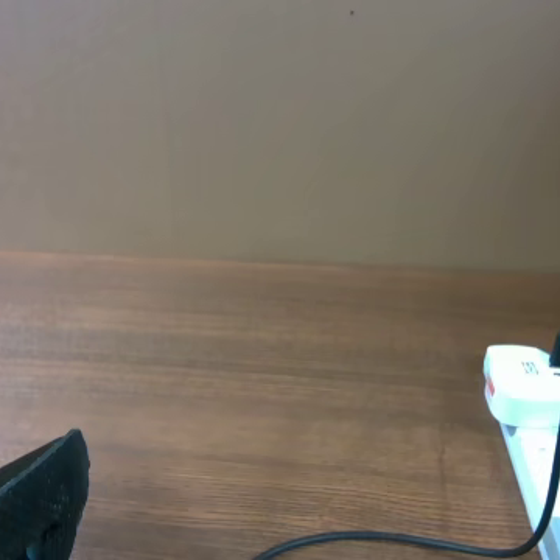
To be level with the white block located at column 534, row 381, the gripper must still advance 20.6 centimeters.
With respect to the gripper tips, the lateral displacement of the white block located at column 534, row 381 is 13.3 centimeters right.
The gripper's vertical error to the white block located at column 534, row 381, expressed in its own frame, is 13.1 centimeters down.
